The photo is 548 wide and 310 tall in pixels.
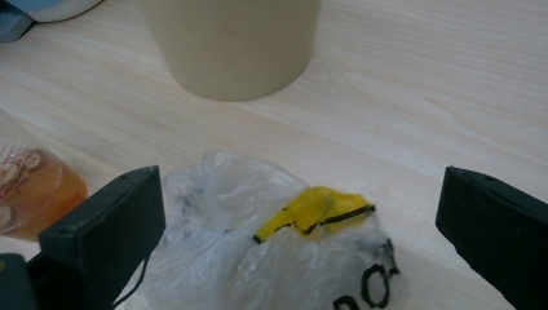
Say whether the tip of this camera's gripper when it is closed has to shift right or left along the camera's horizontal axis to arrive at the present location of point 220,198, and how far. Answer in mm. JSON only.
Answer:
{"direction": "left", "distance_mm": 42}

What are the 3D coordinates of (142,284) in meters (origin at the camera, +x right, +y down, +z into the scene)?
(-0.071, 0.070, 0.152)

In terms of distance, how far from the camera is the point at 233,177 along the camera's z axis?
0.183 meters

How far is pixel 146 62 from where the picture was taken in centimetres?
25.5

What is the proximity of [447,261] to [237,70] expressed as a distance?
179mm

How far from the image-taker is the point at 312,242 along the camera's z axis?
0.156m

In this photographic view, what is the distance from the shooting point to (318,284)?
0.485ft

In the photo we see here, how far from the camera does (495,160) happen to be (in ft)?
0.633

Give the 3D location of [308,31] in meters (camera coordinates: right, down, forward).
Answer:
(0.027, -0.093, 0.210)

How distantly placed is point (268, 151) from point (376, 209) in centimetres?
8.2

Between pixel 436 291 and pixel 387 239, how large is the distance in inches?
1.40

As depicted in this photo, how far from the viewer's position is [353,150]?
201 mm

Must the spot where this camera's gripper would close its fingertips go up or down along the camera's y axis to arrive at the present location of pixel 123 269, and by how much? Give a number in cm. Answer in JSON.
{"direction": "down", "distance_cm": 2.0}

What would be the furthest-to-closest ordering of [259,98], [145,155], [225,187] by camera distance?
[259,98] > [145,155] > [225,187]

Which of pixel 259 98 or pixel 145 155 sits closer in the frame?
pixel 145 155

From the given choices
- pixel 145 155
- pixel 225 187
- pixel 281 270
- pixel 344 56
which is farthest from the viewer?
pixel 344 56

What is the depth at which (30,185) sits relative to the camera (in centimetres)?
14.8

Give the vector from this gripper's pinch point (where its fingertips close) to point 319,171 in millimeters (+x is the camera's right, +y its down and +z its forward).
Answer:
(23, 2, 81)

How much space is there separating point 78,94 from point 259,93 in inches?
6.11

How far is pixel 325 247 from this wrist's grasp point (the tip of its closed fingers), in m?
0.064

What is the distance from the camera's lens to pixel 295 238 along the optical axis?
6.15 inches

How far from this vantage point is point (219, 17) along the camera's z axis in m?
0.160

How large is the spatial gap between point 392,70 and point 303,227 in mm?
164

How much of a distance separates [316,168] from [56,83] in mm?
238

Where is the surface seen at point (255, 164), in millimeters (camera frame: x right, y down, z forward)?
(-12, 6, 189)

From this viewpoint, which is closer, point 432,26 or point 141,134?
point 141,134

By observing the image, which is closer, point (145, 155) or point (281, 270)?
point (281, 270)
